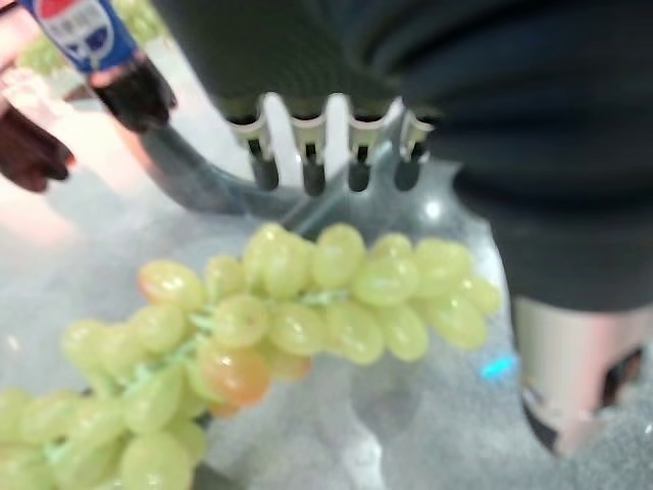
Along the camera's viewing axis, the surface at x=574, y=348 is 3.0 inches out.
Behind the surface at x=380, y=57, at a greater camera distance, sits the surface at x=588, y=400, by 0.9 inches.
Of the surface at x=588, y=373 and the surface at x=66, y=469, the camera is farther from the surface at x=66, y=469.
